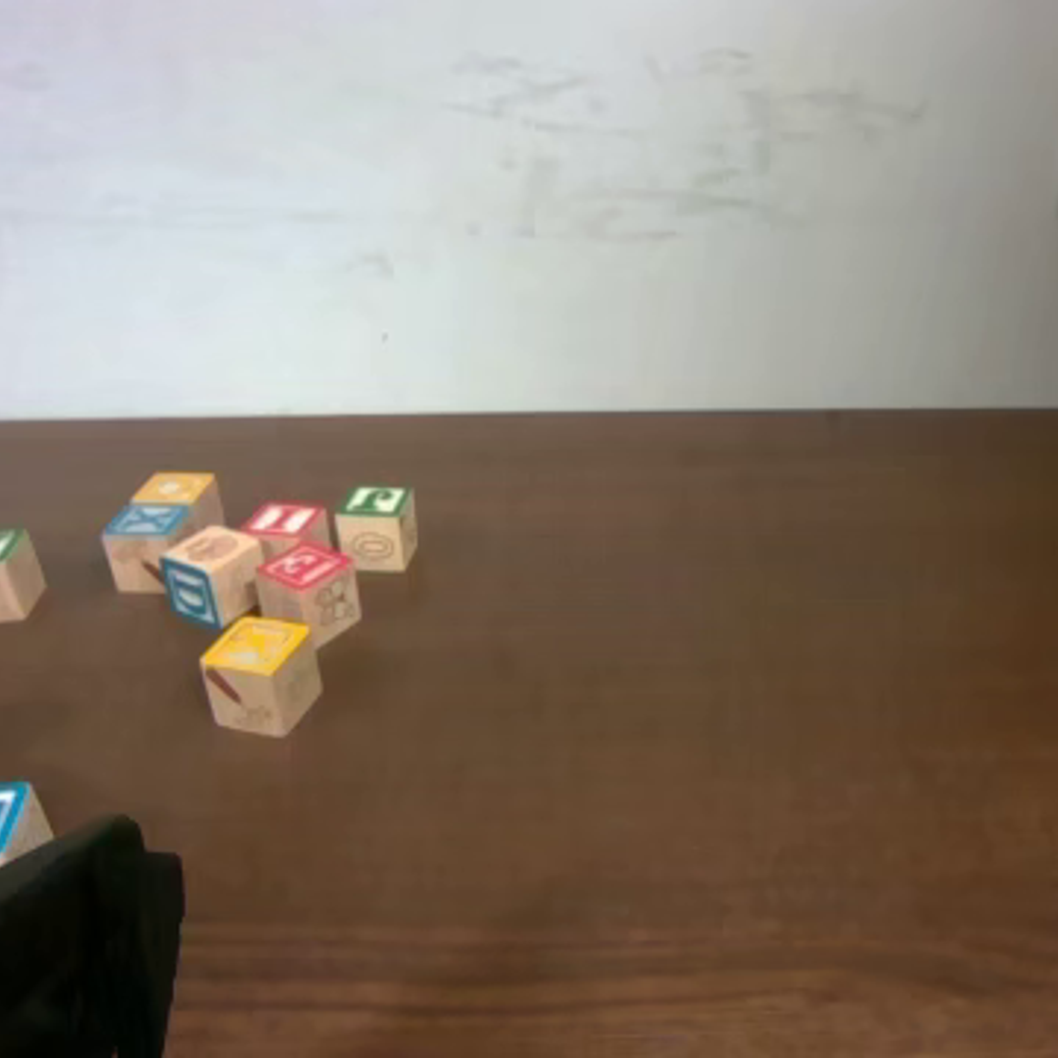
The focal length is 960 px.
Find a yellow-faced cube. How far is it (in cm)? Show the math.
Pixel: (260, 662)
Endpoints: (260, 618), (260, 733)
Size in pixels = 733 - 618 = 115 px
True size ≈ 4.3 cm
Depth = focal length × true size / size in pixels = 960 × 4.3 / 115 = 35.9 cm
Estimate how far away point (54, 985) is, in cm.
7.7
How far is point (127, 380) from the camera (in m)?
0.598
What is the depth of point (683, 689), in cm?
38.7
